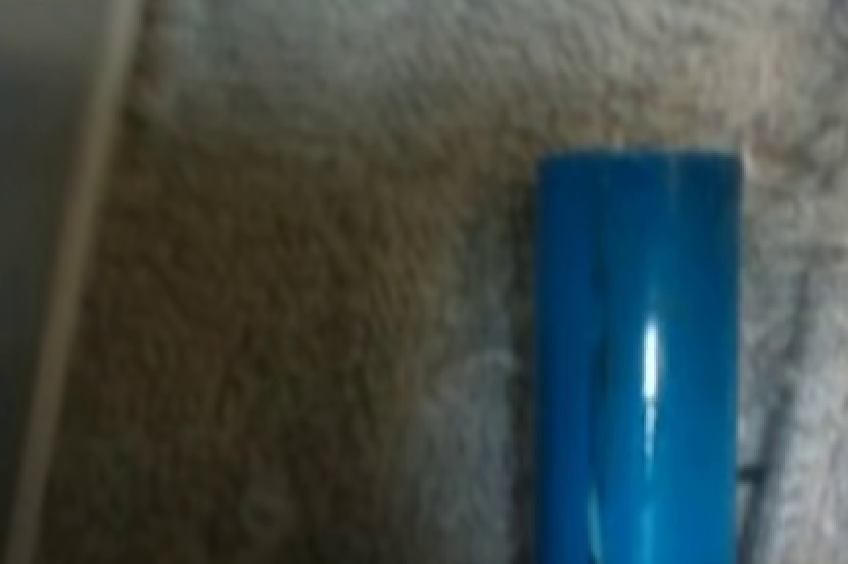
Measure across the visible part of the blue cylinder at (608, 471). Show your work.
Physical size: about 1.6 cm
Opposite edges: (539, 471), (735, 472)
Apparent size = sqrt((735 - 539)^2 + (472 - 471)^2) = 196 px
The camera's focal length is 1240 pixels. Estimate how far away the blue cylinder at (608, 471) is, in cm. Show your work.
Distance = focal length * physical size / apparent size = 1240 * 1.6 / 196 = 10.1 cm
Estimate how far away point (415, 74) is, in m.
0.11
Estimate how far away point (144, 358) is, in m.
0.11
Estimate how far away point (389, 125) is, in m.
0.11
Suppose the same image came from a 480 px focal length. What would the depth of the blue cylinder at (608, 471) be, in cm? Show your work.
Distance = focal length * physical size / apparent size = 480 * 1.6 / 196 = 3.9 cm
